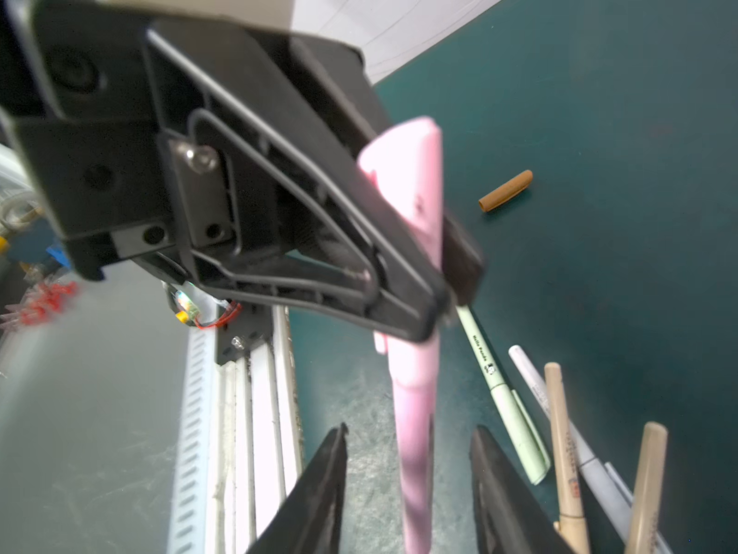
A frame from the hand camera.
Depth estimate for point [614, 430], please. I need it in m. 0.184
Is point [370, 159] in front of point [279, 282], as seen from the camera? yes
Note to self: check how much farther point [180, 466] is from the camera than point [592, 468]. I need it in m. 0.160
Which is closer: point [526, 371], point [178, 442]? point [526, 371]
Kindly provide the distance between point [614, 430] and point [370, 159]. I need it in m. 0.230
What's the straight distance from point [526, 371] over to point [180, 466], in m? 0.334
